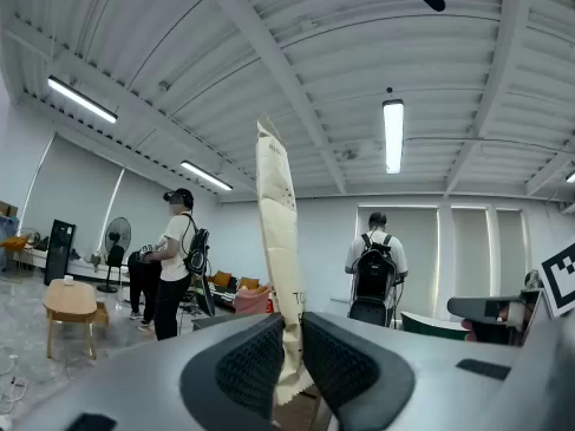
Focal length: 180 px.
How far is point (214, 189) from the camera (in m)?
4.70
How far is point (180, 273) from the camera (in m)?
1.34
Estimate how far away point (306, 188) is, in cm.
391.9
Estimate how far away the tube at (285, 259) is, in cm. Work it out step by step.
Actual span ≈ 2.1 cm
Endpoints: (266, 261), (298, 258)
Apparent span = √((298 - 266)² + (261 - 258)²) = 32 px
Distance from the camera = focal length · actual span / apparent span = 180 · 2.1 / 32 = 11.8 cm
